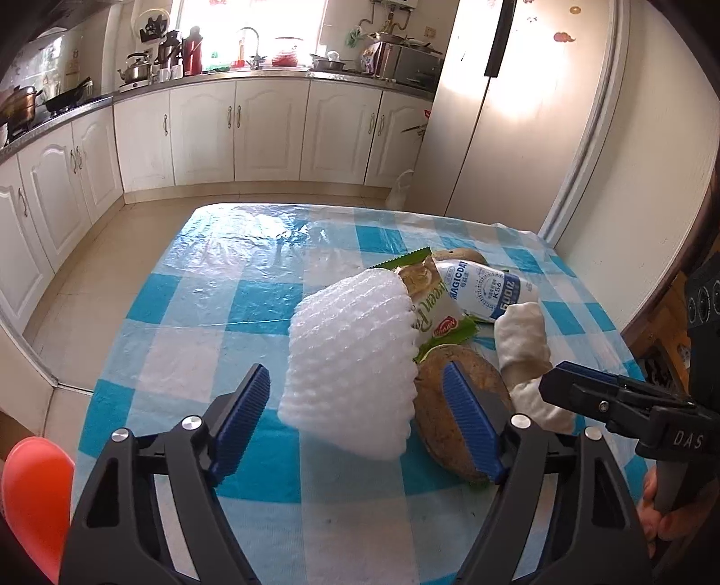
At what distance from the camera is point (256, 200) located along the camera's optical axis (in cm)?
147.5

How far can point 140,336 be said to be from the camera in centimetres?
15.8

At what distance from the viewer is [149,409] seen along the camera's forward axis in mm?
124

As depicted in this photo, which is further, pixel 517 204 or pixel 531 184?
pixel 517 204

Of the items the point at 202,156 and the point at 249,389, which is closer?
the point at 249,389

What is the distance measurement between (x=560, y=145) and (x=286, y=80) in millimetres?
1325

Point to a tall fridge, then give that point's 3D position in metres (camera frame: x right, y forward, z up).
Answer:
(509, 104), at (0.459, 0.589, 0.572)

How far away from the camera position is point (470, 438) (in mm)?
81

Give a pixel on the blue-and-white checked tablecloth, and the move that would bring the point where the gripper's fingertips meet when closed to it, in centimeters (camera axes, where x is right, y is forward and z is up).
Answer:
(216,293), offset (-11.5, 7.6, 3.6)

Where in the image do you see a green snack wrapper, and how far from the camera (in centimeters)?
(432, 297), 19.1 centimeters

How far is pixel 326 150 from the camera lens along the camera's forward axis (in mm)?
1446

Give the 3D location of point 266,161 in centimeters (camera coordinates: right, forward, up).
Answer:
(-52.6, 141.5, 77.4)

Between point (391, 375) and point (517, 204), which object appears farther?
point (517, 204)

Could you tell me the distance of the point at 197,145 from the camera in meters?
1.23

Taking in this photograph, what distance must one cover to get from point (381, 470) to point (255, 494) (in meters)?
0.07

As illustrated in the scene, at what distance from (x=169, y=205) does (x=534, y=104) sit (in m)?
1.84

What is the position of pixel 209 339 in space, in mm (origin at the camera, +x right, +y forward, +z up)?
(-104, 173, -32)

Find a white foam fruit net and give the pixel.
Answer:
(351, 360)

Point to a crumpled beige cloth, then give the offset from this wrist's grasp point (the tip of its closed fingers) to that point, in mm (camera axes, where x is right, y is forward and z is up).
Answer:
(522,338), offset (105, 19, 7)

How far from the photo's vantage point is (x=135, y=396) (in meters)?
0.13

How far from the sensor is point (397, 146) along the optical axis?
149.0cm

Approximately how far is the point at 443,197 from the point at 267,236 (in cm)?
93.0

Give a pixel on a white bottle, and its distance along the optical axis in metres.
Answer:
(486,288), 0.188 metres
